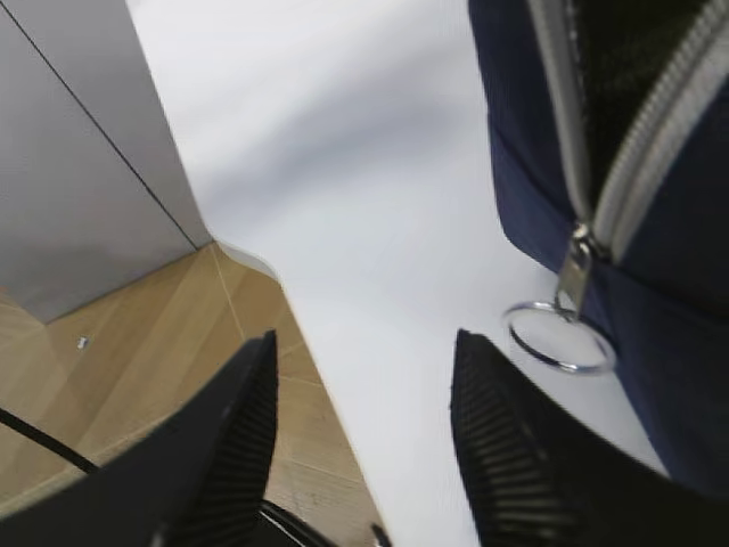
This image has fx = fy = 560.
Question: distance from camera to the white table seen at [376, 171]? Reply in plain English.
Answer: I'd say 0.307 m.

Question: distance from camera to pixel [95, 229]? Reply in plain English.
Answer: I'd say 1.291 m.

Question: distance from camera to pixel [60, 35]? Reply in plain English.
Answer: I'd say 0.992 m.

Question: distance from camera to the lunch bag seen at [673, 286]? Reply in plain English.
Answer: I'd say 0.107 m.

Question: distance from camera to pixel [439, 187]? Reply in plain English.
Answer: I'd say 0.288 m.

Question: distance from camera to pixel [681, 435]? Reply in plain English.
Answer: I'd say 0.138 m.

